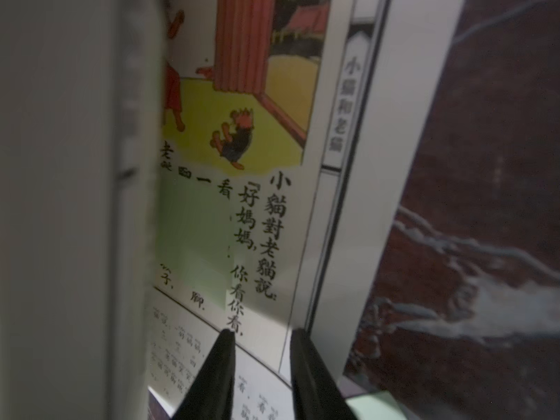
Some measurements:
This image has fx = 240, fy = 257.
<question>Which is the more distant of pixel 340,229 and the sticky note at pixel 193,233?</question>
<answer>the sticky note at pixel 193,233</answer>
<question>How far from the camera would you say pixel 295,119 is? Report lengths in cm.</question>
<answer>about 8.0 centimeters</answer>
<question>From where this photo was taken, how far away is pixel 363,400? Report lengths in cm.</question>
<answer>about 8.9 centimeters</answer>
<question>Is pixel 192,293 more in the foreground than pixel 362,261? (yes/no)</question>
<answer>no</answer>
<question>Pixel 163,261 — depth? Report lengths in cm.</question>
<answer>about 12.6 centimeters</answer>
